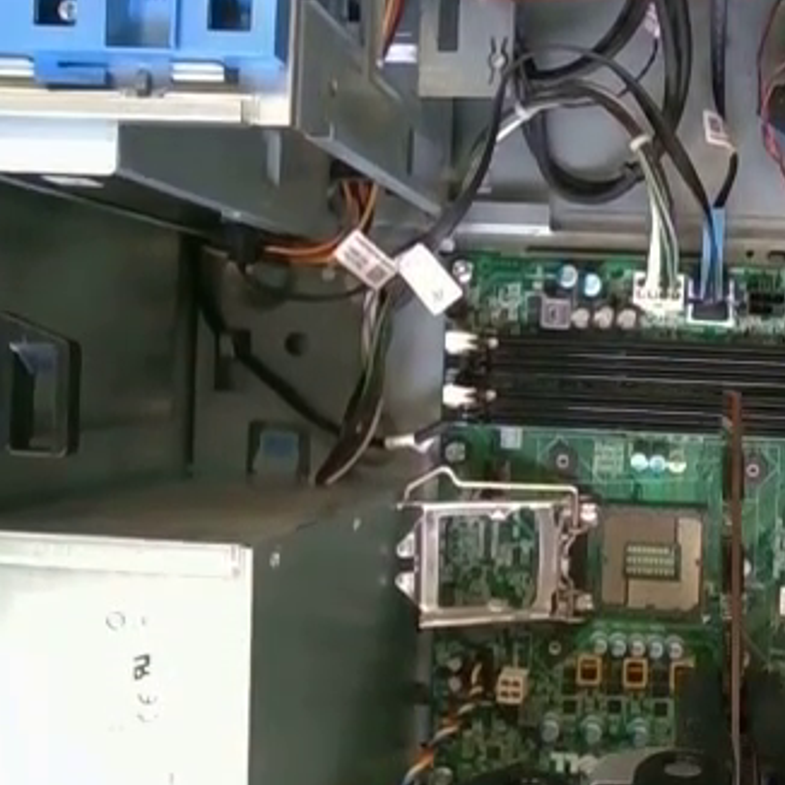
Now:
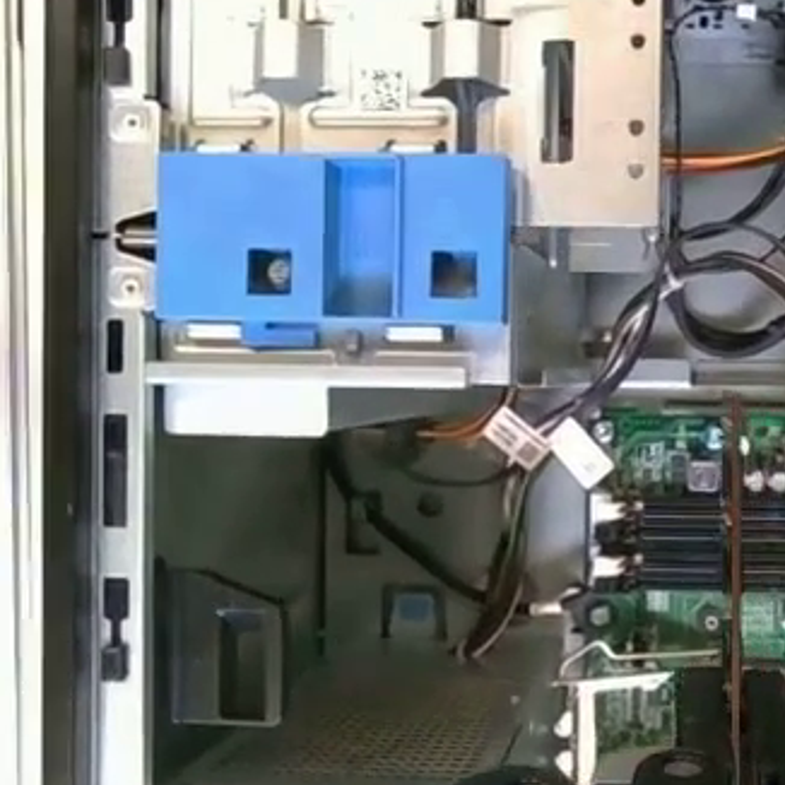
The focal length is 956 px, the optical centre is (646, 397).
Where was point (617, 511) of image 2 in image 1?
[468, 342]
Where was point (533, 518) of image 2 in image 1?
[394, 358]
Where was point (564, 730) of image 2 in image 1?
[406, 551]
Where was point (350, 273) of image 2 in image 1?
[139, 13]
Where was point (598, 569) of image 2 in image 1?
[447, 398]
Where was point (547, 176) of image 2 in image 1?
out of view
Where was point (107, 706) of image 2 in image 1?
out of view
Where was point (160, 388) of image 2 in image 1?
out of view
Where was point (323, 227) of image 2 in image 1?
out of view
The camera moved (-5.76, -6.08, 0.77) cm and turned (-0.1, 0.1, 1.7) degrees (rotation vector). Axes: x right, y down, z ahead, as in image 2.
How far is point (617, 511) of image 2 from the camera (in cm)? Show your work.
In image 1: (468, 342)
Lens distortion: small
Without the rotation = (468, 342) rotated by (0.1, -0.1, -1.7) degrees = (465, 346)
Shift in y = 346 - 511 = -165 px
Pixels from centre = 346 - 397 = -51 px
Depth = (focal length * move down - pixels from centre * move ahead) / shift = (956 * (-6.08) - (-51) * 0.77) / (-165) = (-5812.48 - (-39.27)) / (-165) = -5773.21 / (-165) = 35.0 cm
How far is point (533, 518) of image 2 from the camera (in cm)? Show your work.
In image 1: (394, 358)
Lens distortion: small
Without the rotation = (394, 358) rotated by (0.1, -0.1, -1.7) degrees = (391, 364)
Shift in y = 364 - 518 = -154 px
Pixels from centre = 364 - 397 = -33 px
Depth = (focal length * move down - pixels from centre * move ahead) / shift = (956 * (-6.08) - (-33) * 0.77) / (-154) = (-5812.48 - (-25.41)) / (-154) = -5787.07 / (-154) = 37.6 cm
